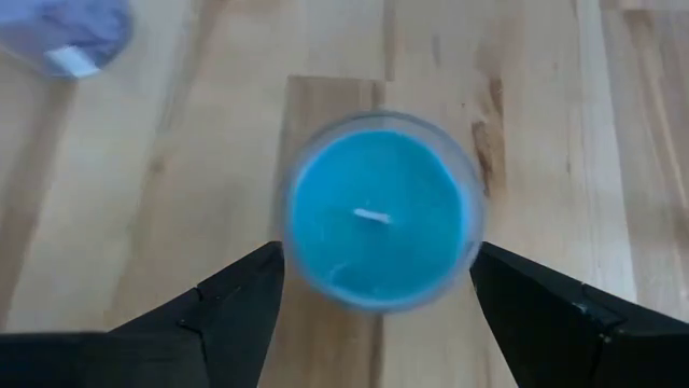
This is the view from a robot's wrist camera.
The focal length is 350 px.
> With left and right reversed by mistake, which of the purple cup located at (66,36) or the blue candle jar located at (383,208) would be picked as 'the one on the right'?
the purple cup
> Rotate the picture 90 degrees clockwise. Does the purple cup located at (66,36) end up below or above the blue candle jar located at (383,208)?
above
